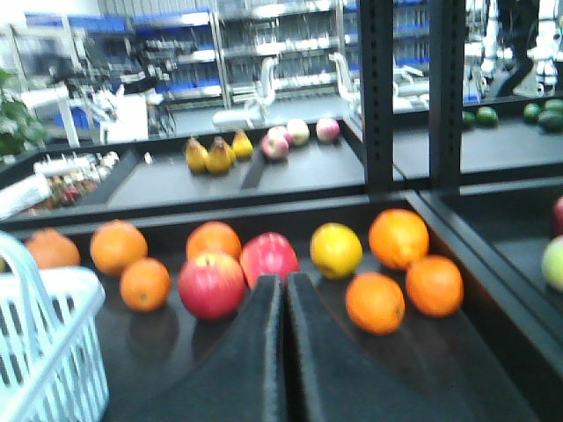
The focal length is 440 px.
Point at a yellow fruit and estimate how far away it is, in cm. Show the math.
Pixel: (335, 248)
Endpoints: (320, 226), (351, 274)
Span in pixels = √((351 - 320)² + (274 - 226)²) = 57 px
Actual span ≈ 9.1 cm
Depth = focal length · actual span / span in pixels = 440 · 9.1 / 57 = 70.2 cm
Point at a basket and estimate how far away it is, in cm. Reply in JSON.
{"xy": [51, 367], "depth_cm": 36.6}
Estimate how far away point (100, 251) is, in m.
0.75
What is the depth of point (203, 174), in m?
1.30
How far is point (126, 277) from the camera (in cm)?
67.0
